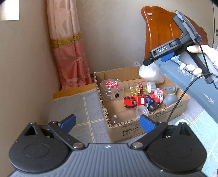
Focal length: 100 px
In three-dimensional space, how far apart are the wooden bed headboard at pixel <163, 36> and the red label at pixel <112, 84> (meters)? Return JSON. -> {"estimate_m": 1.008}
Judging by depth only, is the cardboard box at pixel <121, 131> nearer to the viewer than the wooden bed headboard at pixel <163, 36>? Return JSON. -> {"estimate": true}
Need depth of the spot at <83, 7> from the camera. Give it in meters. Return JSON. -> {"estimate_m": 0.693}
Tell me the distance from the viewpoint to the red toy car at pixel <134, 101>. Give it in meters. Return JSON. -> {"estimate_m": 0.267}
